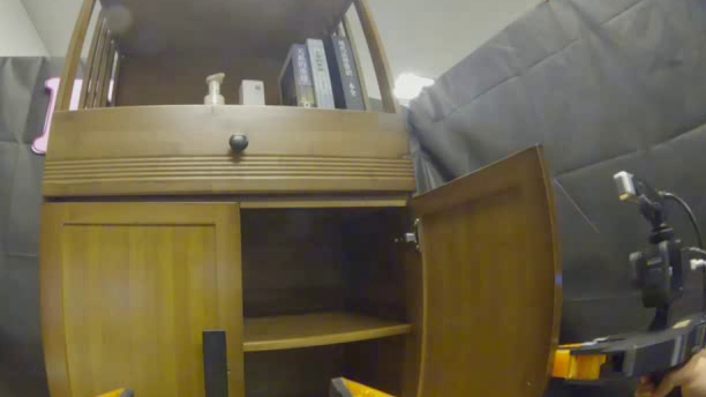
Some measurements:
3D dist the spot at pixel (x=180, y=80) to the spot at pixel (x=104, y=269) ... 70.8 cm
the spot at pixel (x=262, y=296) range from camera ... 82.0 cm
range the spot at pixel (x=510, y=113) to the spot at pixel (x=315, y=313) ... 78.4 cm
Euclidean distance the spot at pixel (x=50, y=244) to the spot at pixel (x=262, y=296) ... 52.9 cm
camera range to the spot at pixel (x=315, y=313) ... 78.0 cm
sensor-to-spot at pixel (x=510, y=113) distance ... 95.6 cm
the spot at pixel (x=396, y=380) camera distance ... 60.2 cm
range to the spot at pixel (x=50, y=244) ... 36.7 cm
